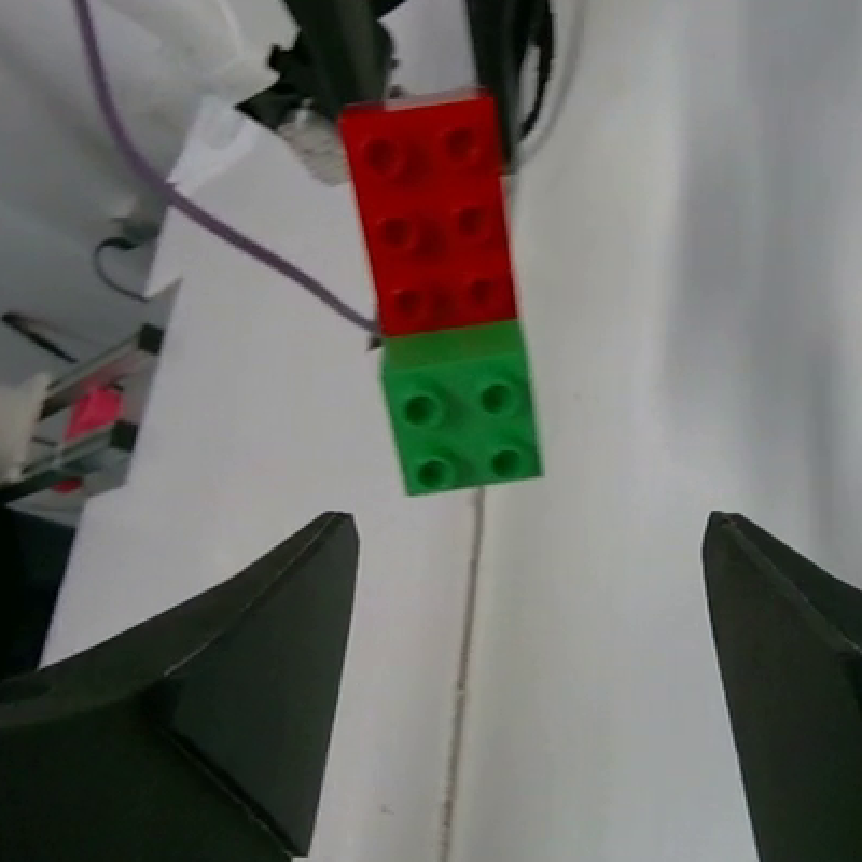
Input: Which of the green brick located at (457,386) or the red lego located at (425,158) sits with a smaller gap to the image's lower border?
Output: the green brick
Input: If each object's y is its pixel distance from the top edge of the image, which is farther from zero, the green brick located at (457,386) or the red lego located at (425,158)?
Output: the green brick
